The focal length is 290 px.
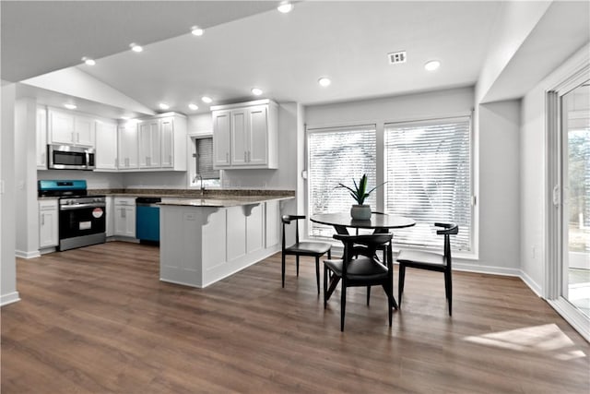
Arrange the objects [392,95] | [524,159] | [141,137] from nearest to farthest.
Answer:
[524,159] < [392,95] < [141,137]

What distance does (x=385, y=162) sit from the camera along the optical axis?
449cm

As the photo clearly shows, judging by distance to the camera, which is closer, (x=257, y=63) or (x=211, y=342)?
(x=211, y=342)

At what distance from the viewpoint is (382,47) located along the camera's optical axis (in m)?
3.32

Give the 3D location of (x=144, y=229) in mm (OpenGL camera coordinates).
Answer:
(-2858, -612, -5535)

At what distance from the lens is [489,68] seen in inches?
122

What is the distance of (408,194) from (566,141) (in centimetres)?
192

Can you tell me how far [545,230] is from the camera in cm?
287

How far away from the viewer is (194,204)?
128 inches

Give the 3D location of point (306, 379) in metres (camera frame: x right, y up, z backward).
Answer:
(0.07, -1.07, -1.71)

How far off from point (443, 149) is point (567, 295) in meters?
2.21

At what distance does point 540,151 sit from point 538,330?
1768 mm

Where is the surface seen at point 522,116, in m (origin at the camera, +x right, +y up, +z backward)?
(2.72, 0.96, -3.49)

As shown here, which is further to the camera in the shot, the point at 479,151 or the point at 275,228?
the point at 275,228

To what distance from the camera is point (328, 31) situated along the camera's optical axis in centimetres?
317

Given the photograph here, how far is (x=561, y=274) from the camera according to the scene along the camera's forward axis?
278 cm

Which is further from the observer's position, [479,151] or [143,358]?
[479,151]

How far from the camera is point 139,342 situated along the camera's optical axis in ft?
6.95

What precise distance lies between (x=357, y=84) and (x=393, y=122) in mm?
830

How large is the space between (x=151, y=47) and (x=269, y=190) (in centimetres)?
267

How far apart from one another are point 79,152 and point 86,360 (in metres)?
4.76

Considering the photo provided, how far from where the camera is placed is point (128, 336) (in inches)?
86.9

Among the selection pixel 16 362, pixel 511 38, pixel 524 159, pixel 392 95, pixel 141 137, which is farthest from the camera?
pixel 141 137
